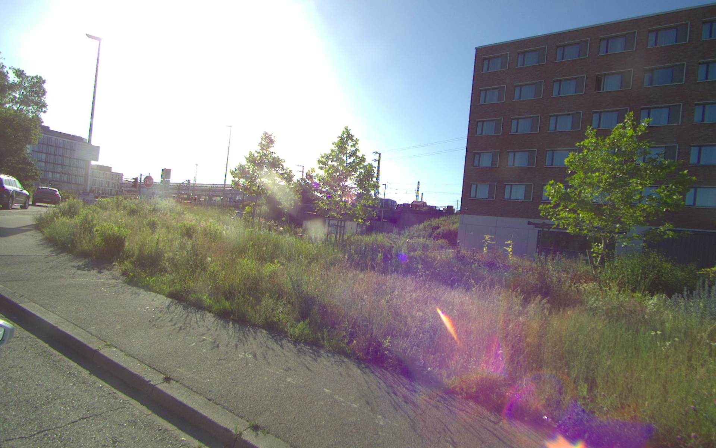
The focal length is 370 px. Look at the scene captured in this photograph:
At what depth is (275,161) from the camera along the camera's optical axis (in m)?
23.9

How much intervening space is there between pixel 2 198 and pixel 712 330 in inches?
1107

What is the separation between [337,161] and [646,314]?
12375mm

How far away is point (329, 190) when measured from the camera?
1543cm

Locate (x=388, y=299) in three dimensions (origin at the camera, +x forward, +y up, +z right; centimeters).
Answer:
(670, -115, 52)

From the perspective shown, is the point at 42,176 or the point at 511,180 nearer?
the point at 511,180

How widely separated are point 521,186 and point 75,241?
33.7 metres

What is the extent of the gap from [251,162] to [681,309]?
2260 centimetres

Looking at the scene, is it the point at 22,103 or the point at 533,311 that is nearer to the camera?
the point at 533,311

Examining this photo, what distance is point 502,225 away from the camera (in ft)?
113

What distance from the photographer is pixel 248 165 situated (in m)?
24.6

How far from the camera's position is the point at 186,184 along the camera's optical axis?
5252 cm

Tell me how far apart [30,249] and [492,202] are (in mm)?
33701

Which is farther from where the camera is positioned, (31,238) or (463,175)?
(463,175)

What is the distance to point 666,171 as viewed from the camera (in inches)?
388

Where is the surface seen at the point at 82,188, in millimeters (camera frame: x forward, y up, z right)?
(18293, 2160, -13754)

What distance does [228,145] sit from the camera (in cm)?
3280

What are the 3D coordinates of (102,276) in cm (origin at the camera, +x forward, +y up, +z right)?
(676, -74, -472)

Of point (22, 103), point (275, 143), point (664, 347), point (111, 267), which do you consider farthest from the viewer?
point (22, 103)

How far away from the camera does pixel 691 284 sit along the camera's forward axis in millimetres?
9042

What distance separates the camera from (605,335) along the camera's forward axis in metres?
4.70

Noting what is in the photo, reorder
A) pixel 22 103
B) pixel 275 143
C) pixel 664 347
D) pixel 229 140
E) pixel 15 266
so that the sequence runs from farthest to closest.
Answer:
1. pixel 22 103
2. pixel 229 140
3. pixel 275 143
4. pixel 15 266
5. pixel 664 347

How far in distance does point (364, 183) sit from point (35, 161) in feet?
249
